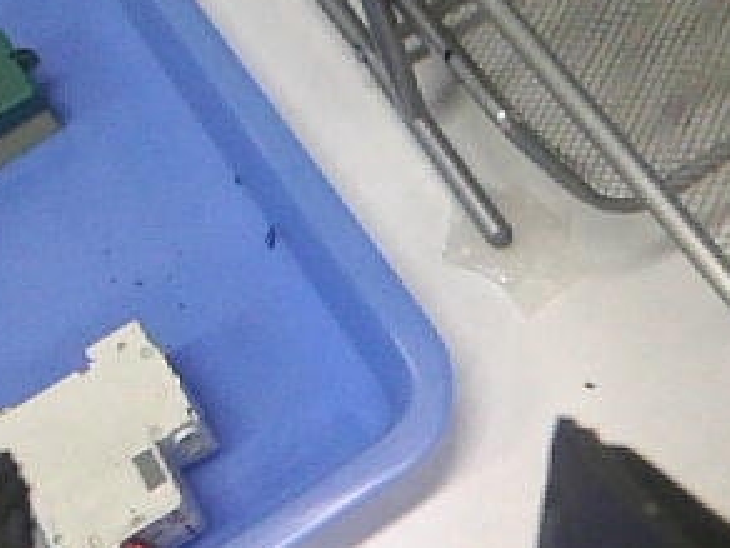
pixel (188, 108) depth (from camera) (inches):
19.1
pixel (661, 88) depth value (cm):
45.4
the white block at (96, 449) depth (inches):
15.5
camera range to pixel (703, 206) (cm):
44.4
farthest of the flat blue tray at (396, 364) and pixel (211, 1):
pixel (211, 1)
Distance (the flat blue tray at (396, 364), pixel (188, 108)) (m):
0.147
